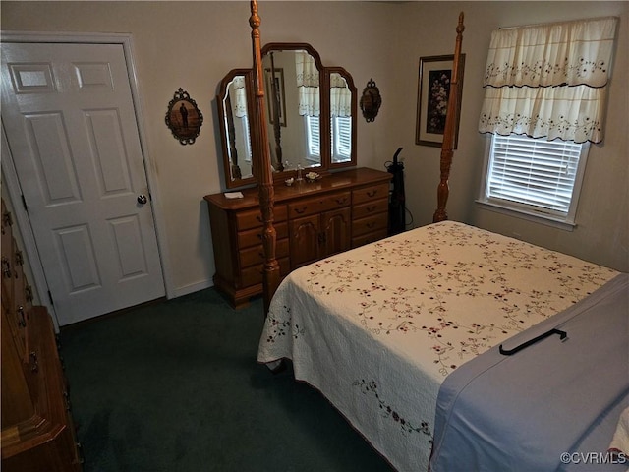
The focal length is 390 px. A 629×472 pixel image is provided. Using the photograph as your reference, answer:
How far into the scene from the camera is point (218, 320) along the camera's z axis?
3.02 metres

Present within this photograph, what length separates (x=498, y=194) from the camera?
11.3ft

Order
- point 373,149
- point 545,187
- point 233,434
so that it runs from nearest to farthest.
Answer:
point 233,434
point 545,187
point 373,149

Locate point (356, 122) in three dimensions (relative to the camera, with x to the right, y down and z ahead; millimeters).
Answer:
(423, -1150, 3934)

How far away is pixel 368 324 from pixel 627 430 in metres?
0.87

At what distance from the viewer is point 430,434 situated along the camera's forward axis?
1365 millimetres

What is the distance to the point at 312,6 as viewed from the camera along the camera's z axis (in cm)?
338

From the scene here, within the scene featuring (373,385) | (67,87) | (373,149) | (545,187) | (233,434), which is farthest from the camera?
(373,149)

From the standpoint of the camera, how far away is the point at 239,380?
239cm

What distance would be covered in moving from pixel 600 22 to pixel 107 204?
3579 millimetres

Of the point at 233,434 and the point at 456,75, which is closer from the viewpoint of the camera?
the point at 233,434

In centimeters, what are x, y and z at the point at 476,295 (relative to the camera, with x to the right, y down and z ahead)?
(77, 28, 184)

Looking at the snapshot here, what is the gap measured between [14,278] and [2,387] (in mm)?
614

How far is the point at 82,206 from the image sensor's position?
2.80 meters

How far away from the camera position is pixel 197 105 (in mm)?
3018

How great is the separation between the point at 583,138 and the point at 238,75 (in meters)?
2.56

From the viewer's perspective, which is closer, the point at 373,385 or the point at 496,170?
the point at 373,385

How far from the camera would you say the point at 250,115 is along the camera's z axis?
3186mm

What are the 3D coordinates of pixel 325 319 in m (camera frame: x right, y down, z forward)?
(0.05, 0.39, 1.82)

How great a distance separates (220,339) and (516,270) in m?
1.97

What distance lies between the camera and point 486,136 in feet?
11.1

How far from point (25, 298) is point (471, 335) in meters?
1.97
